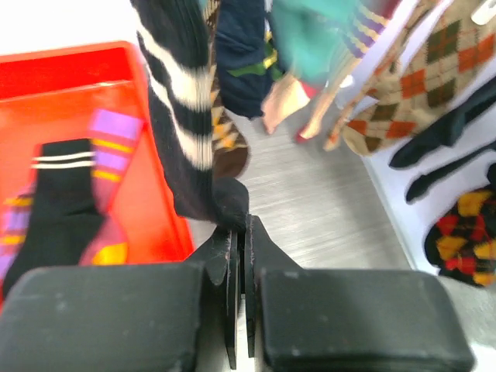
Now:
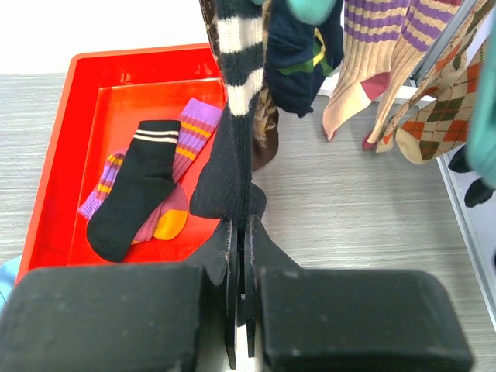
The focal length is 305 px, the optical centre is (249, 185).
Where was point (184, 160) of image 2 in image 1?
[108, 185]
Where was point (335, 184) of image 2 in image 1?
[274, 182]
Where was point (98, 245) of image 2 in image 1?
hidden
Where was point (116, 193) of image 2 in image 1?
[33, 242]
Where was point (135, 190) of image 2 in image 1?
[55, 234]
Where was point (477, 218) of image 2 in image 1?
[397, 194]
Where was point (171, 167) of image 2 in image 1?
[93, 197]
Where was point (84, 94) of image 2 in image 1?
out of view
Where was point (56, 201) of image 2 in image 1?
out of view
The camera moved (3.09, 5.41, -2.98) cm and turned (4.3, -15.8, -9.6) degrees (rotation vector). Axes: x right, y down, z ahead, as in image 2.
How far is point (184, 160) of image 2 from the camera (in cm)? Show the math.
Same point in image 1: (108, 185)
Lens distortion: small
Without the rotation = (108, 185) rotated by (-4.3, 15.8, 9.6) degrees = (200, 192)
Disparity in y = 192 - 160 = 32 px
Pixels from centre = 192 - 185 = 7 px
Depth = (focal length * move down - pixels from centre * move ahead) / disparity = (305 * 5.41 - 7 * (-2.98)) / 32 = (1650.05 - (-20.86)) / 32 = 1670.91 / 32 = 52.2 cm
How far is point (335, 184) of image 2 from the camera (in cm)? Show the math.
Same point in image 1: (274, 182)
Lens distortion: small
Without the rotation = (274, 182) rotated by (-4.3, 15.8, 9.6) degrees = (361, 217)
Disparity in y = 217 - 184 = 33 px
Pixels from centre = 217 - 185 = 32 px
Depth = (focal length * move down - pixels from centre * move ahead) / disparity = (305 * 5.41 - 32 * (-2.98)) / 33 = (1650.05 - (-95.36)) / 33 = 1745.41 / 33 = 52.9 cm
